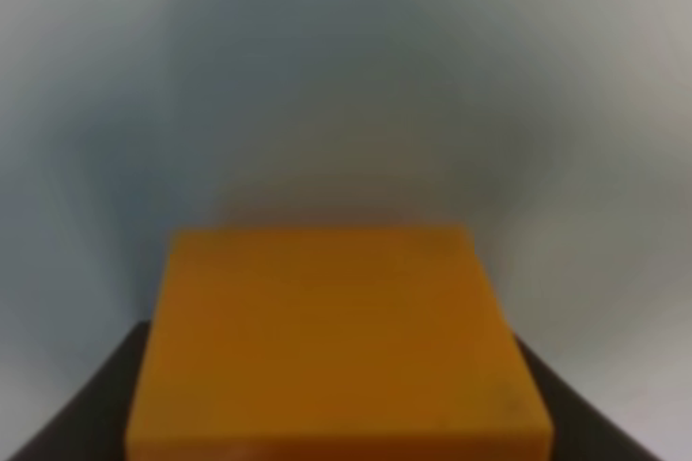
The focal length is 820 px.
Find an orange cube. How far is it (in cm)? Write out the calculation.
Pixel: (310, 350)
Endpoints: (147, 349), (517, 349)
Size in pixels = 517 - 147 = 370 px
Real size ≈ 4.2 cm
Distance from the camera = focal length · real size / size in pixels = 820 · 4.2 / 370 = 9.3 cm
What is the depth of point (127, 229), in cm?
11.9
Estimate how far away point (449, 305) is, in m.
0.103
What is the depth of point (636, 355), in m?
0.133
